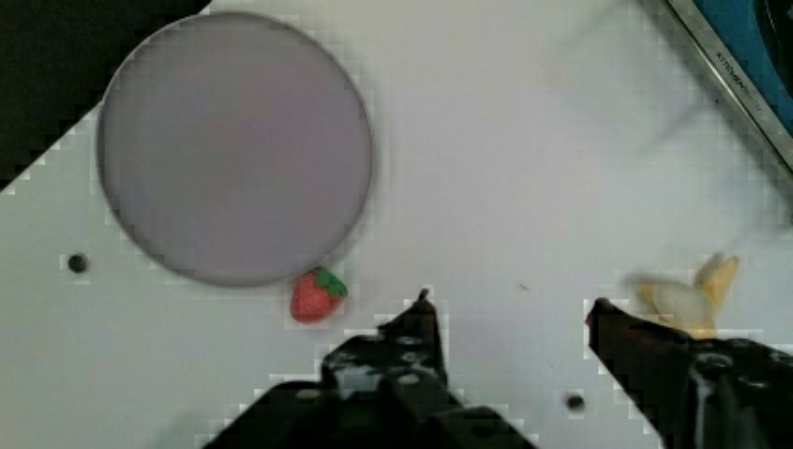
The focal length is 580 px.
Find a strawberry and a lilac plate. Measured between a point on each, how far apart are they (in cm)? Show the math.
Strawberry: at (317, 296), depth ≈ 51.7 cm
Lilac plate: at (234, 144), depth ≈ 50.3 cm
Gap in the image plane ≈ 15.0 cm
Depth gap = 51.7 - 50.3 = 1.4 cm
Straight-line distance = √(gap in the image plane² + depth gap²) = √(15.0² + 1.4²) = 15.1 cm
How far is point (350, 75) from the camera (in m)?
0.524
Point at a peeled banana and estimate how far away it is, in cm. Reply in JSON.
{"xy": [692, 298], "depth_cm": 52.2}
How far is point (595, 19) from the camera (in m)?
0.535
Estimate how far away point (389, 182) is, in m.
0.531
